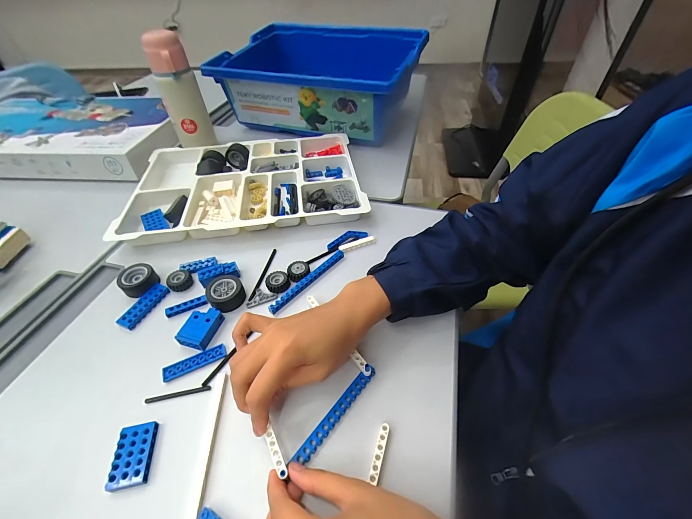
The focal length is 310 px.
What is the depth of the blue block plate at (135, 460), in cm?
26.9
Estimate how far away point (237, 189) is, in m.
0.523
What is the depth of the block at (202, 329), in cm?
35.0
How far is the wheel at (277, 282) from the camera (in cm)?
39.5
